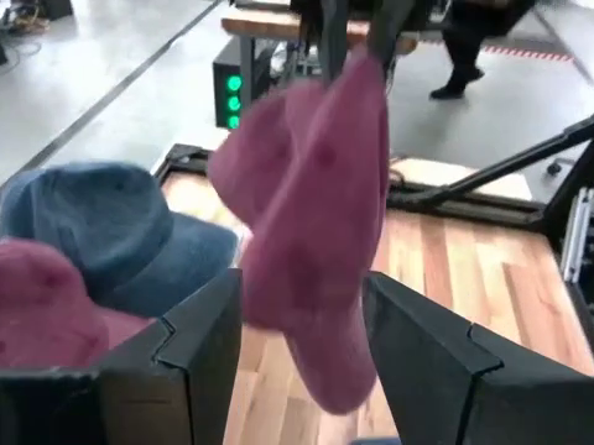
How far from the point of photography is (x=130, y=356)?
0.06 metres

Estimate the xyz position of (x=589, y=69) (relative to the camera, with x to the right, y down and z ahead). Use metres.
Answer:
(2.530, -1.324, 3.638)

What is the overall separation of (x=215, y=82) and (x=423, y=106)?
1.62 metres

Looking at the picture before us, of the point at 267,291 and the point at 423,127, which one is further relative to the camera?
the point at 423,127

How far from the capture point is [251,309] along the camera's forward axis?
0.16 m

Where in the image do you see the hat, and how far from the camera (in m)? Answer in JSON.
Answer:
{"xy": [319, 235], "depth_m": 0.172}

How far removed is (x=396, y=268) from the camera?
2.240 feet

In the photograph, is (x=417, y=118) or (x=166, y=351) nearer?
(x=166, y=351)

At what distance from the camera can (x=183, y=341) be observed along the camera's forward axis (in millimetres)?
65

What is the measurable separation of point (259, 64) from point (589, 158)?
168.4 cm

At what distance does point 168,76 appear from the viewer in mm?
3224

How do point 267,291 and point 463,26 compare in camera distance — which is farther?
point 463,26

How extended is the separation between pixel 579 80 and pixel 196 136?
3987 mm

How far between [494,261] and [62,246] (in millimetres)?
668

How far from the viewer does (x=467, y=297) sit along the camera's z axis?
0.65 meters

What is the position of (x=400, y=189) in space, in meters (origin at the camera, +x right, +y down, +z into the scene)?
(0.204, -0.065, 0.814)

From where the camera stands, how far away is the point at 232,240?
1.526ft

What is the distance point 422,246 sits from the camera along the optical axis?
0.73 meters
